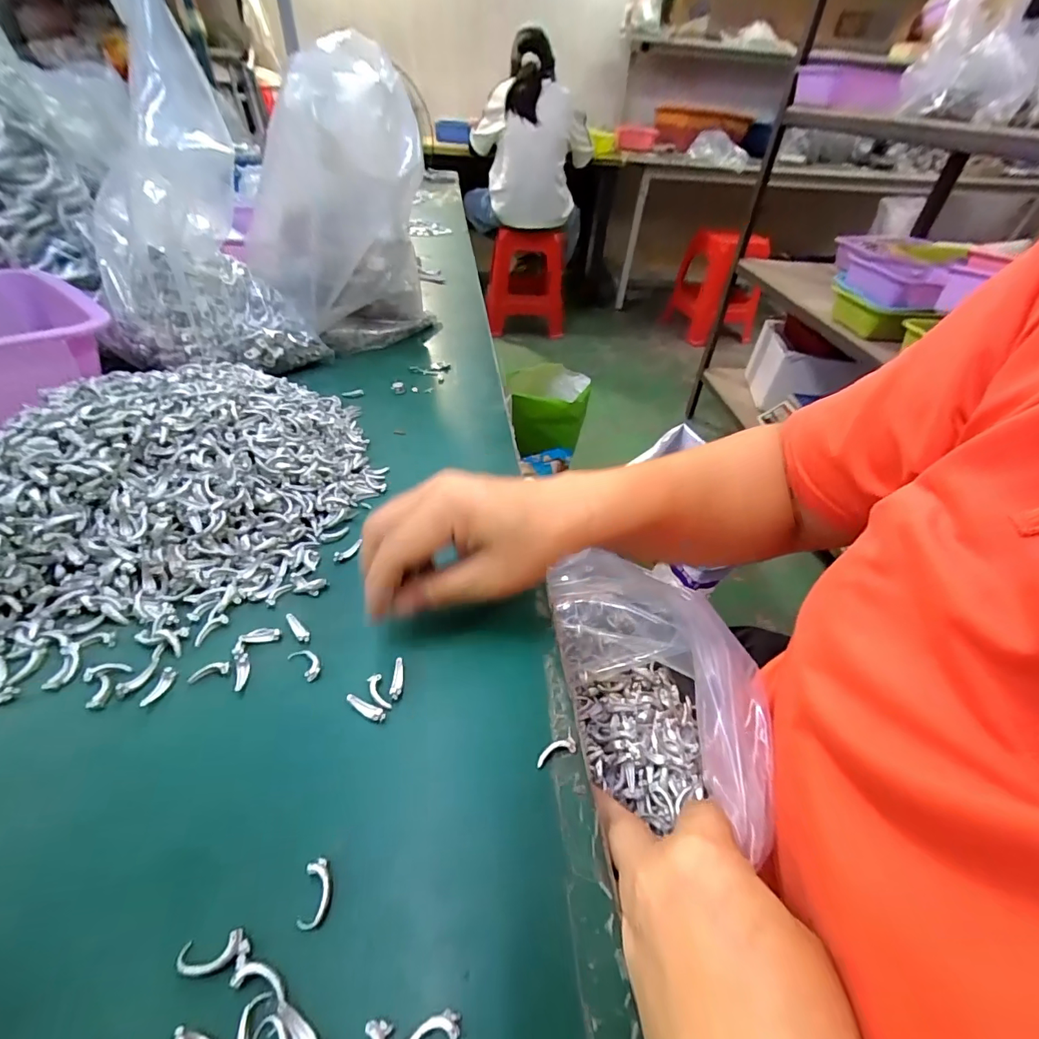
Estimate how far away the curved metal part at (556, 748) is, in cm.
22.7
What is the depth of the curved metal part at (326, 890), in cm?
18.3
